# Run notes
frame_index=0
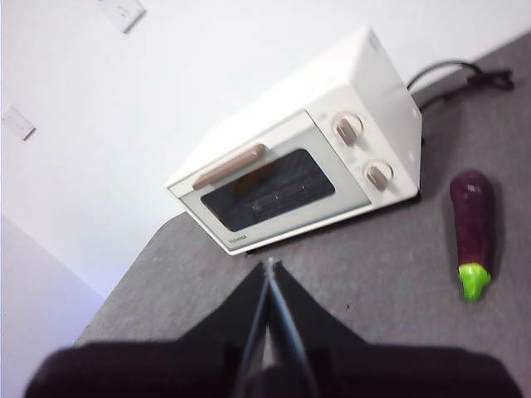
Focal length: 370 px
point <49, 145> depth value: 1.134 m
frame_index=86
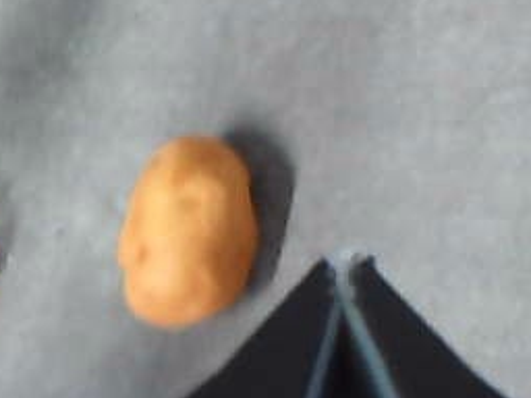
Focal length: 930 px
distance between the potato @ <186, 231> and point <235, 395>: 0.344 m
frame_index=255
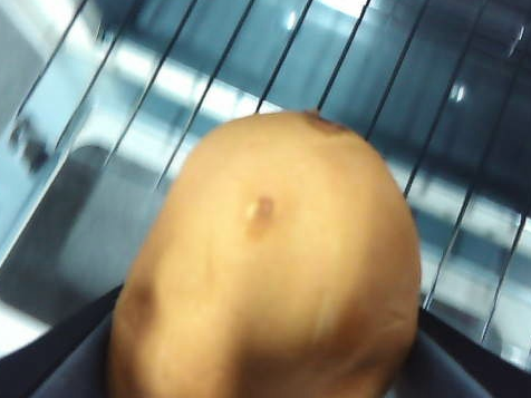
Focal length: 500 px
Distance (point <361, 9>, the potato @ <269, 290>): 0.236 m
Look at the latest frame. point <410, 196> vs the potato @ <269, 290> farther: Point <410, 196>
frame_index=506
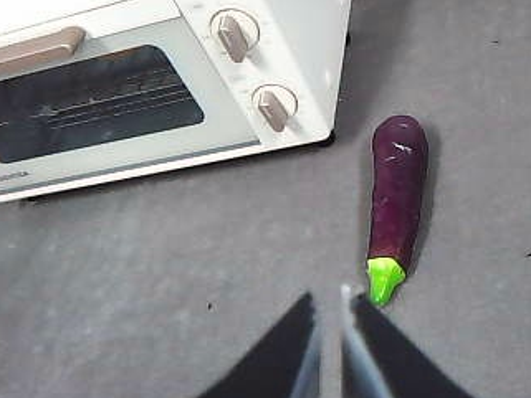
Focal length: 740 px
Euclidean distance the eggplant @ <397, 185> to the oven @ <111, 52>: 0.244 m
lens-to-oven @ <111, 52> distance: 0.588 m
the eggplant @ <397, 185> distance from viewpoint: 0.545 m
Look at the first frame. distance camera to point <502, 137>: 0.507 m
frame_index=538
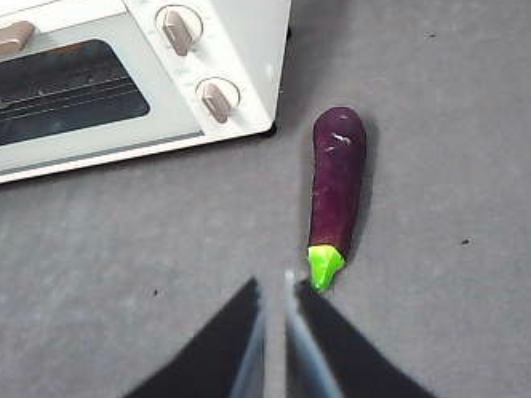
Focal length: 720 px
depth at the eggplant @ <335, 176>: 0.550 m
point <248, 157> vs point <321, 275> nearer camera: Point <321, 275>
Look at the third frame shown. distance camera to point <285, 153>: 0.088 m
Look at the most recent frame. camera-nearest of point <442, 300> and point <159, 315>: Point <442, 300>
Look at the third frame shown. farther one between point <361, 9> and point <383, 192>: Point <361, 9>
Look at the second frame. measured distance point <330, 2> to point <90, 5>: 0.185 m
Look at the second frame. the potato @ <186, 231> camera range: 0.436 m
